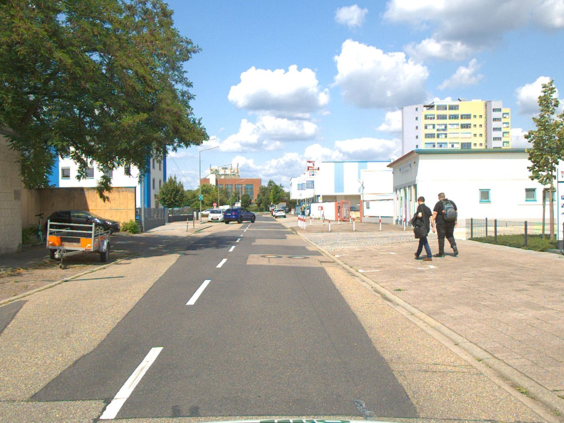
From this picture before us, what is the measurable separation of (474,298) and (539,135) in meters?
13.1

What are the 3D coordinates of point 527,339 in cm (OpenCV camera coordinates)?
(289, 144, 674)

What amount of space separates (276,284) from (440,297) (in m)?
3.51

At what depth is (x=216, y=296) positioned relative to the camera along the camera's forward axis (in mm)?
10066

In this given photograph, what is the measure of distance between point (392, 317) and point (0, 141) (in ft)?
48.6

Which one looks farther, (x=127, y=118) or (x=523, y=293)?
(x=127, y=118)

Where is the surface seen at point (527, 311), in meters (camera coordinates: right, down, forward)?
(3.59, 1.40, 8.41)

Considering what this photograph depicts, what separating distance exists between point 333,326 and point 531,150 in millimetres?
15936

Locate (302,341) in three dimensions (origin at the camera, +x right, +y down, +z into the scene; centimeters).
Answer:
(24, 146, 674)

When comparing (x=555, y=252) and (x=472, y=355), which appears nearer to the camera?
(x=472, y=355)

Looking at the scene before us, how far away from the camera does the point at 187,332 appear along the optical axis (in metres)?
7.06

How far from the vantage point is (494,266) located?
1434cm

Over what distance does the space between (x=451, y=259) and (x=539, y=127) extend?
7709mm

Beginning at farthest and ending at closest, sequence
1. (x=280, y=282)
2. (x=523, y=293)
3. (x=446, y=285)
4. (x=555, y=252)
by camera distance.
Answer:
(x=555, y=252), (x=280, y=282), (x=446, y=285), (x=523, y=293)

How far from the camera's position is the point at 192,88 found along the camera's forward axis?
2443 cm

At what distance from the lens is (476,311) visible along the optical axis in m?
8.61

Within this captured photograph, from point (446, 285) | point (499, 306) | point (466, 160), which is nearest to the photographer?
point (499, 306)

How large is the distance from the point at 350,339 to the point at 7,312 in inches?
233

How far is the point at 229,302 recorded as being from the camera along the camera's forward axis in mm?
9488

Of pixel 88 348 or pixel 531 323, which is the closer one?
pixel 88 348

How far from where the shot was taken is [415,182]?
35.5 metres

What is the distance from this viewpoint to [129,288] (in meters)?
11.5

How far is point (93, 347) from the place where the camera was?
21.2ft
